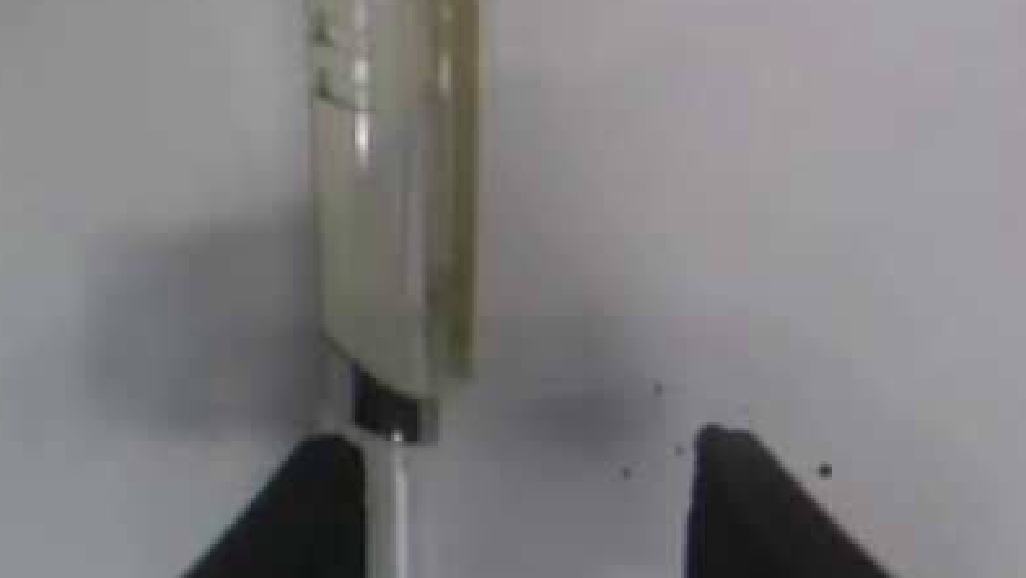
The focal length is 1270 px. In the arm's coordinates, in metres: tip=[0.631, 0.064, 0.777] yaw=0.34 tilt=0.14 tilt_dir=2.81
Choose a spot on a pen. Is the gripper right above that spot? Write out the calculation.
Pen: at (395, 260)
Spot straight below the gripper: (535, 467)
Offset right in the picture ≈ -0.013 m
Offset up in the picture ≈ 0.025 m
Picture right, in the arm's axes = (cos(yaw), sin(yaw)) = (cos(0.34), sin(0.34)) = (0.943, 0.333)
Picture up, in the arm's axes = (-sin(yaw), cos(yaw)) = (-0.333, 0.943)
Move = offset right × picture right + offset up × picture up = -0.013 × (0.943, 0.333) + 0.025 × (-0.333, 0.943) = (-0.021, 0.019) m
New position = tip + move = (0.631, 0.064) + (-0.021, 0.019) = (0.610, 0.083) m
Length of the move = √((-0.021)² + 0.019²) = 0.028 m
Lined up (within 0.02 m)? 0.028 ≥ 0.02, so no
